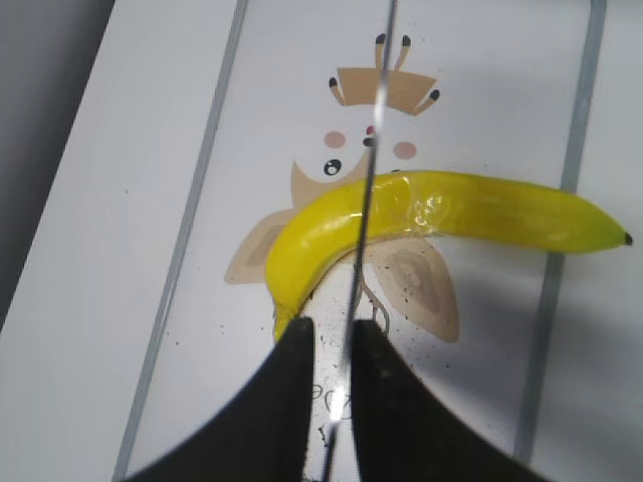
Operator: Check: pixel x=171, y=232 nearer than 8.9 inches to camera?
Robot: nope
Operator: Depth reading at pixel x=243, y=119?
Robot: about 12.4 inches
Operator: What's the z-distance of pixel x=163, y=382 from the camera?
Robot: about 12.0 inches
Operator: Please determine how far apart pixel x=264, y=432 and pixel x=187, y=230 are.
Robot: about 10.0 inches
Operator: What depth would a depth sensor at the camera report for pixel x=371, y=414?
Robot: about 3.4 inches
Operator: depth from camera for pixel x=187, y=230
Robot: about 12.3 inches
